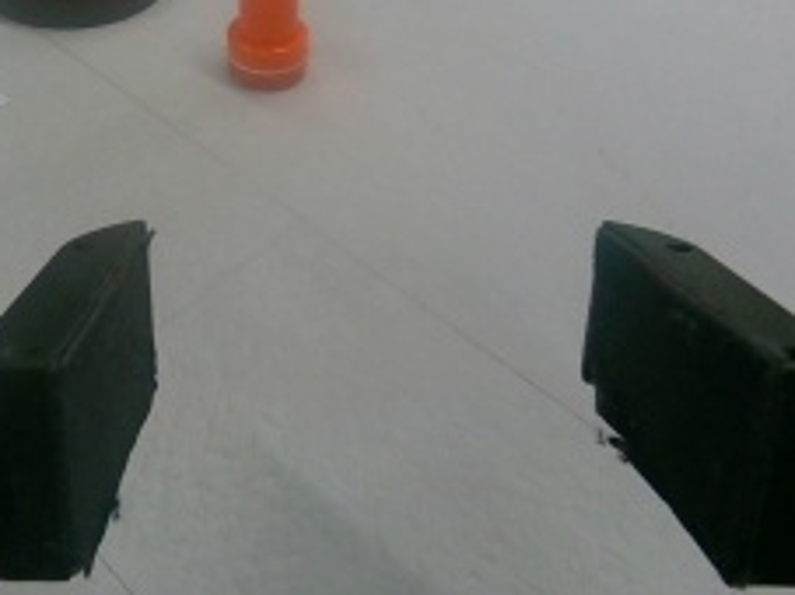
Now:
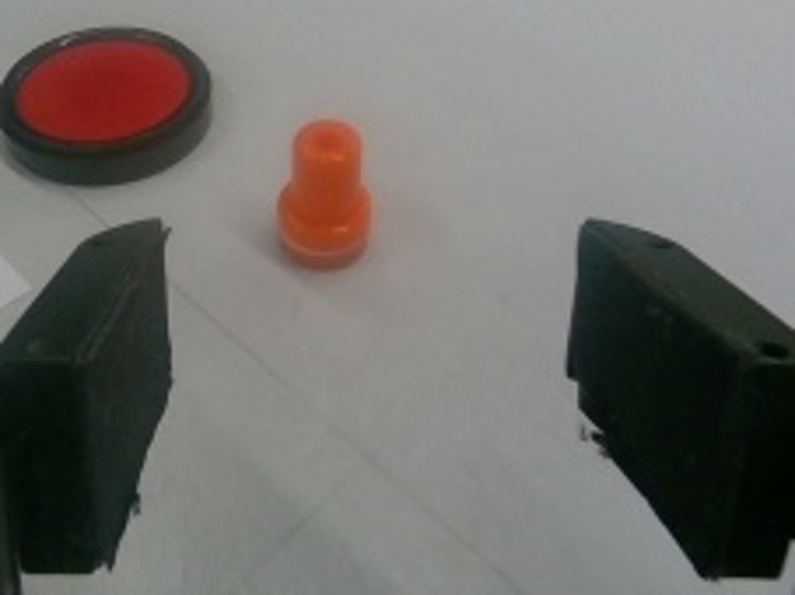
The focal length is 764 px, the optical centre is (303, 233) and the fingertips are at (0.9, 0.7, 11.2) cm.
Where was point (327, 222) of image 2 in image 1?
[269, 43]
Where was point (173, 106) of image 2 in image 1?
out of view
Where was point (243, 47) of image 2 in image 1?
out of view
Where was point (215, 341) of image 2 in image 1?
[168, 139]
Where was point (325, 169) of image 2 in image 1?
out of view
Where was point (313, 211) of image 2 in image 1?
[257, 33]
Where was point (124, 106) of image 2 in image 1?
out of view
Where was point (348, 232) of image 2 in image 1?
[288, 54]
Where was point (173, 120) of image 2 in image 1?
out of view
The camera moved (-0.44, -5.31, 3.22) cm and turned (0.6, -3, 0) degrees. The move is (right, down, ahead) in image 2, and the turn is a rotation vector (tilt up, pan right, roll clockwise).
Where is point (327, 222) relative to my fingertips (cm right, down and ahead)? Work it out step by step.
Match in image 1: (269, 43)
Lens distortion: small
Corrected for the turn = (269, 43) rotated by (-0.6, 3, 0) degrees = (309, 52)
Parallax in y = 52 - 222 = -170 px
Pixels from centre = 52 - 233 = -181 px
Depth = (focal length * move down - pixels from centre * move ahead) / parallax = (764 * (-5.31) - (-181) * 3.22) / (-170) = (-4056.84 - (-582.82)) / (-170) = -3474.02 / (-170) = 20.4 cm
Right of the camera = (x - centre x) * depth / focal length = (327 - 303) * 20.4 / 764 = 0.6 cm
Down from the camera = (y - centre y) * depth / focal length = (222 - 233) * 20.4 / 764 = -0.3 cm
Offset = (right, down, depth) - fingertips = (0.6, -0.3, 20.4) - (0.9, 0.7, 11.2) = (-0.3, -1.0, 9.2) cm
Between the fingers? no
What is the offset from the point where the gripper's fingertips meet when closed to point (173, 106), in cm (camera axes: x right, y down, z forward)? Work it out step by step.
Match in image 1: out of view, so can't triangulate
Estimated depth: about 24.2 cm
Right of the camera = (x - centre x) * depth / focal length = (173 - 303) * 24.2 / 764 = -4.1 cm
Down from the camera = (y - centre y) * depth / focal length = (106 - 233) * 24.2 / 764 = -4.0 cm
Offset = (right, down, depth) - fingertips = (-4.1, -4.0, 24.2) - (0.9, 0.7, 11.2) = (-5.0, -4.7, 13.0) cm
Between the fingers? no
